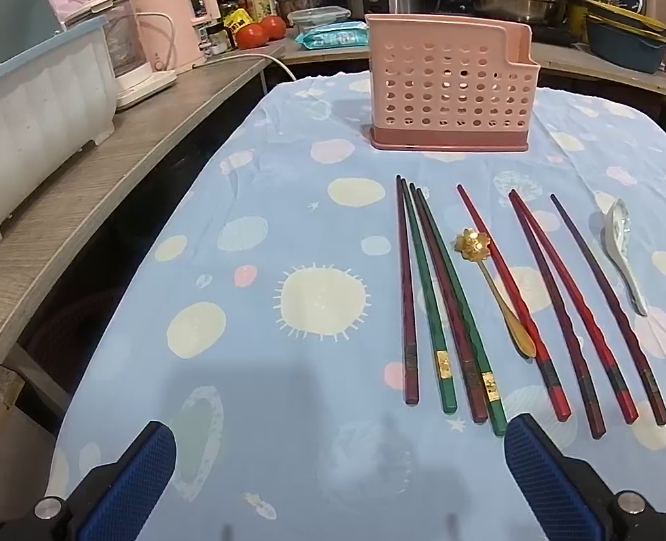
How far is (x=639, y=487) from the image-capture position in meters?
0.150

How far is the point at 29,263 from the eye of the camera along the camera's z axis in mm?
288

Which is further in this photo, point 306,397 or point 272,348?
point 272,348

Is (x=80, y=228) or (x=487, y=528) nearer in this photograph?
(x=487, y=528)

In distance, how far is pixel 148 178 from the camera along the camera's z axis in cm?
44.8

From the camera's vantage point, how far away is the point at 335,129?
0.473m

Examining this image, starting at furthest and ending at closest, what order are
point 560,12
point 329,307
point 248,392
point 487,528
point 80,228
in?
point 560,12 > point 80,228 > point 329,307 > point 248,392 > point 487,528

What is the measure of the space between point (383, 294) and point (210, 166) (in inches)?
11.23

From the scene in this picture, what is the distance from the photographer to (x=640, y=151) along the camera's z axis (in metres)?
0.416

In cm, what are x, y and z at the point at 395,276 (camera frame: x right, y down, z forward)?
(4.5, 0.4, 28.9)

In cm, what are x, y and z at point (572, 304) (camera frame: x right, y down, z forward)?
(17.1, 2.1, 25.1)

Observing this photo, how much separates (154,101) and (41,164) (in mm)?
272

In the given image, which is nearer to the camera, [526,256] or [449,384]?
[449,384]

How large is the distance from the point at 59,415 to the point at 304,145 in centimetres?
41.0

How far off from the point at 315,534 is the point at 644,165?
0.534m

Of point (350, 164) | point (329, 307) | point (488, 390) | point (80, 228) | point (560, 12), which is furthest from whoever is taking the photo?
point (560, 12)

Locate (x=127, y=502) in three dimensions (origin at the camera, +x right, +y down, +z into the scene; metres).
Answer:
(-0.049, 0.054, 0.075)

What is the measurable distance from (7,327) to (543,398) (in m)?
0.381

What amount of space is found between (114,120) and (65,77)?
0.199 meters

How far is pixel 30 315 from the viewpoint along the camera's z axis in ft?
0.853

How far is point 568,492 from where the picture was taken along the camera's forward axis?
2.64 inches

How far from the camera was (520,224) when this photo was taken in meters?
0.319

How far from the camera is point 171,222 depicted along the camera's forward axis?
1.246 ft
